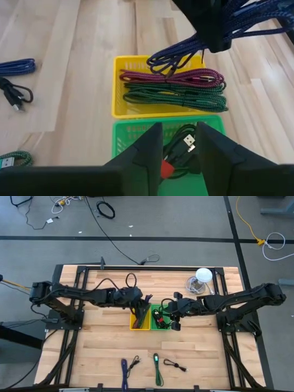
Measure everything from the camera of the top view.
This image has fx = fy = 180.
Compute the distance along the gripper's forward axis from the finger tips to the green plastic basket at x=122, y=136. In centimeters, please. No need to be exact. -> 12 centimeters
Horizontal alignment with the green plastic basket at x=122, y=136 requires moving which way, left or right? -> Left
